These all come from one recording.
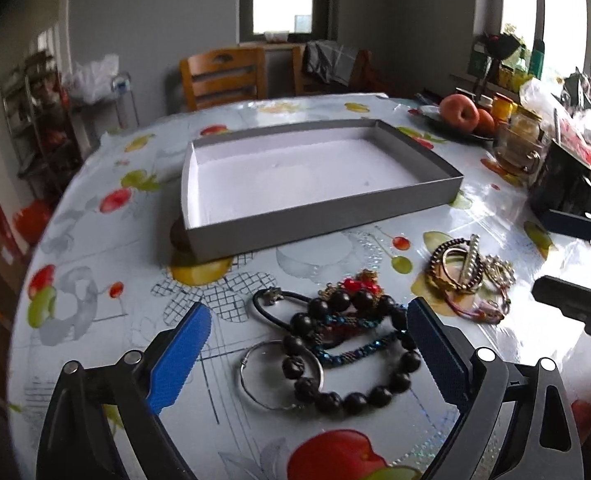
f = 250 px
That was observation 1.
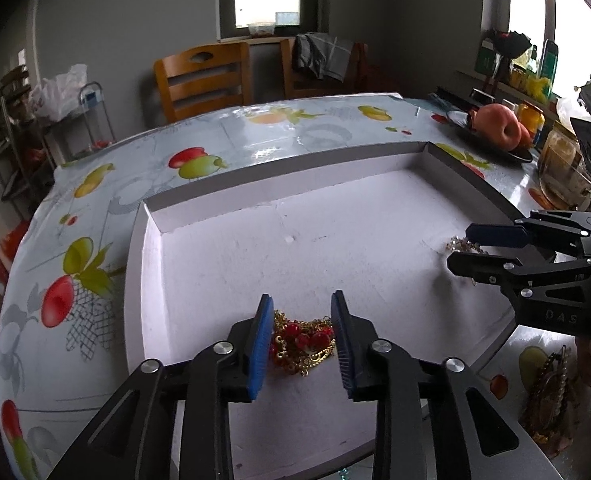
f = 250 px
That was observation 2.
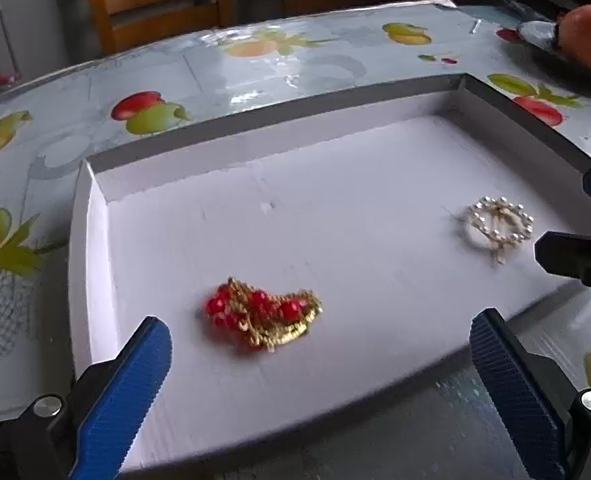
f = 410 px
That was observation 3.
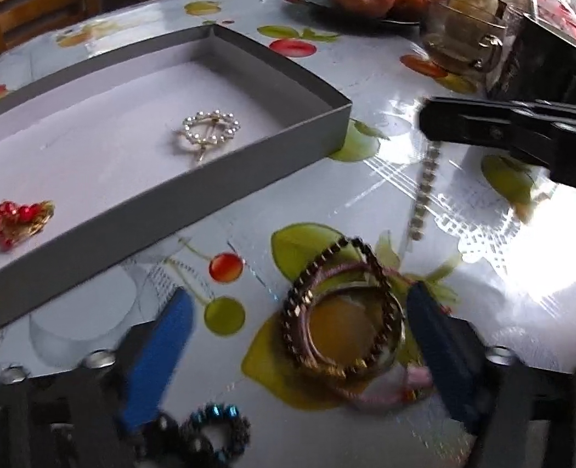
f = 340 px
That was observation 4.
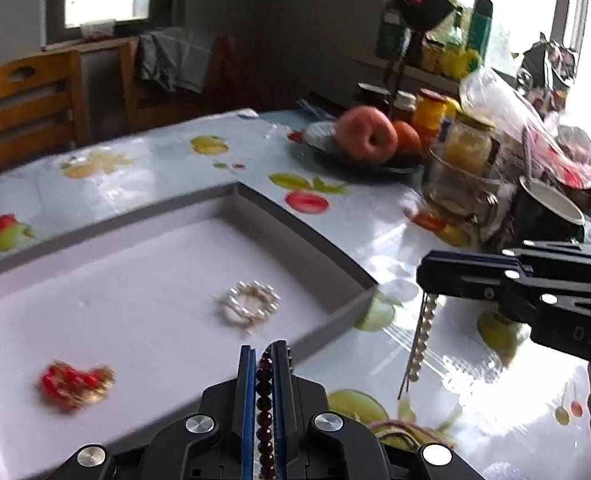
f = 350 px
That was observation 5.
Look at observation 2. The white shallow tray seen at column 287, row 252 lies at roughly 175 millimeters from the camera.
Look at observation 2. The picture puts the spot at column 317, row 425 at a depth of 97 millimeters.
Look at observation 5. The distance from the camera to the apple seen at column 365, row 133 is 475 millimeters.
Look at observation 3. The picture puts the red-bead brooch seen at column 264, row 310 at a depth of 180 millimeters.
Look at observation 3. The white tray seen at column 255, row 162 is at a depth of 277 millimeters.
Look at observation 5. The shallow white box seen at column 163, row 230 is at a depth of 327 millimeters.
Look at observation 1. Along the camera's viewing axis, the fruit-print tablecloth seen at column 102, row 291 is 177 millimeters out.
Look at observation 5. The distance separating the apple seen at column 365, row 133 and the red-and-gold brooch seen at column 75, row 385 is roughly 452 millimeters.
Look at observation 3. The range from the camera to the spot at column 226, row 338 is 186 millimeters.
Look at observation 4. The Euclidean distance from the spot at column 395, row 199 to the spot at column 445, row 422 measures 134 millimeters.
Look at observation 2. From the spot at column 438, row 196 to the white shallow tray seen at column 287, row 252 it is 167 millimeters.
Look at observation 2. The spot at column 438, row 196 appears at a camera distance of 221 millimeters.
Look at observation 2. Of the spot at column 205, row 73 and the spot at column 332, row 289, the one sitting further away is the spot at column 205, row 73.
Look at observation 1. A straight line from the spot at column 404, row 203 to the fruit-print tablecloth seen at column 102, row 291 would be 299 millimeters long.
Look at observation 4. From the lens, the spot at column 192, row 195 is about 165 millimeters away.
